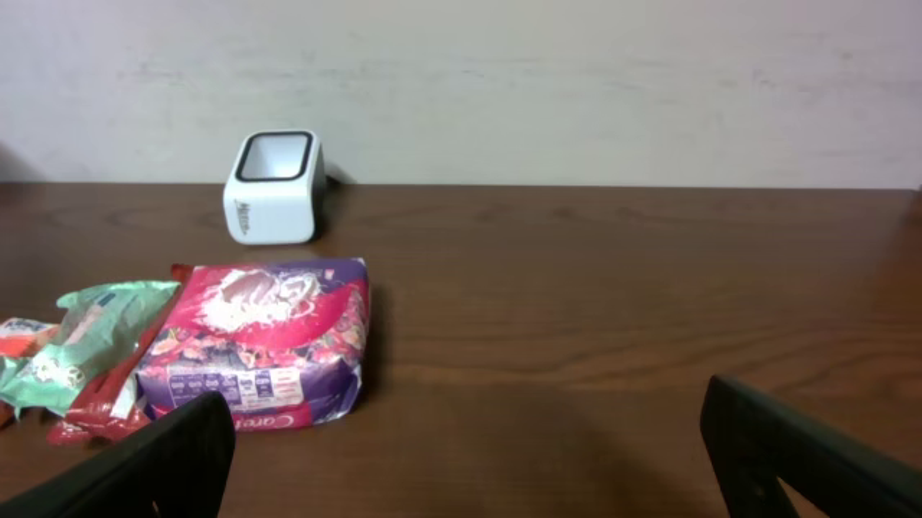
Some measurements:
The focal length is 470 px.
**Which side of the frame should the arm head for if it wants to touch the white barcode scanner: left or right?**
left

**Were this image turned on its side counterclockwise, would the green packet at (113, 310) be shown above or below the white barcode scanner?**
below

